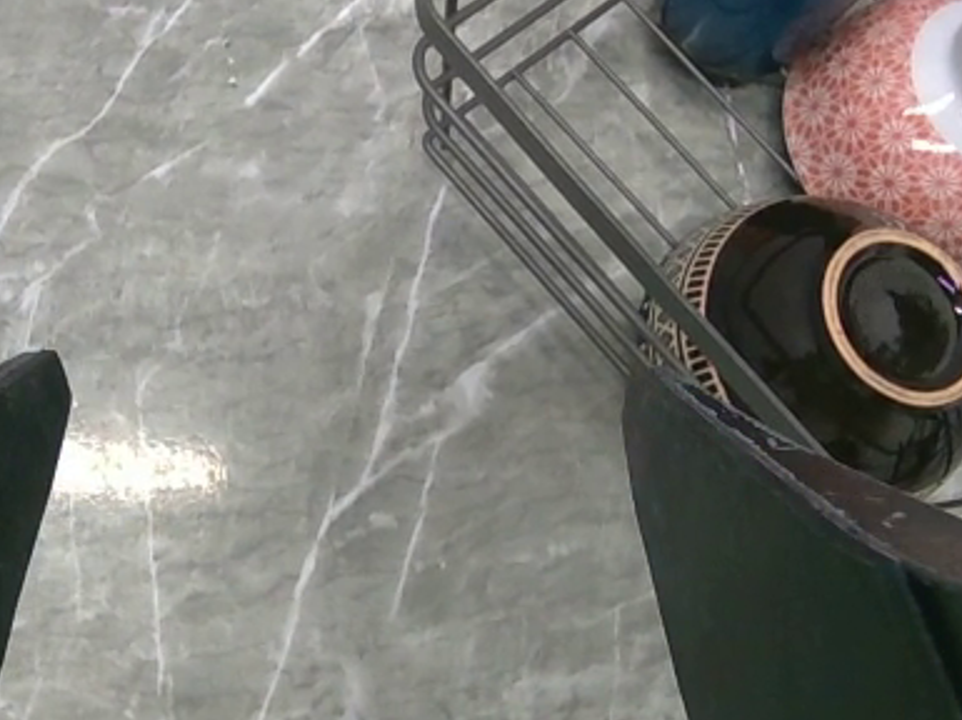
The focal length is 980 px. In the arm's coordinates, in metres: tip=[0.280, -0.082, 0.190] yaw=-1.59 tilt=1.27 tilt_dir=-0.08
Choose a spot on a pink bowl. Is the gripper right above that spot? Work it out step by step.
Pink bowl: at (948, 111)
Spot straight below the gripper: (258, 525)
Offset right in the image ≈ 0.215 m
Offset up in the image ≈ 0.130 m
Image right, in the arm's axes = (cos(yaw), sin(yaw)) = (cos(-1.59), sin(-1.59)) = (-0.019, -1.000)
Image up, in the arm's axes = (-sin(yaw), cos(yaw)) = (1.000, -0.019)
Move = offset right × image right + offset up × image up = 0.215 × (-0.019, -1.000) + 0.130 × (1.000, -0.019) = (0.126, -0.217) m
New position = tip + move = (0.280, -0.082) + (0.126, -0.217) = (0.406, -0.299) m
Distance to move = √(0.126² + (-0.217)²) = 0.251 m
Lined up (within 0.02 m)? 0.251 ≥ 0.02, so no
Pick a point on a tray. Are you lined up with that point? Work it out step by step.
Tray: at (575, 128)
Spot straight below the gripper: (258, 525)
Offset right in the image ≈ 0.114 m
Offset up in the image ≈ 0.153 m
Image right, in the arm's axes = (cos(yaw), sin(yaw)) = (cos(-1.59), sin(-1.59)) = (-0.019, -1.000)
Image up, in the arm's axes = (-sin(yaw), cos(yaw)) = (1.000, -0.019)
Move = offset right × image right + offset up × image up = 0.114 × (-0.019, -1.000) + 0.153 × (1.000, -0.019) = (0.151, -0.117) m
New position = tip + move = (0.280, -0.082) + (0.151, -0.117) = (0.431, -0.199) m
Distance to move = √(0.151² + (-0.117)²) = 0.191 m
Lined up (within 0.02 m)? 0.191 ≥ 0.02, so no
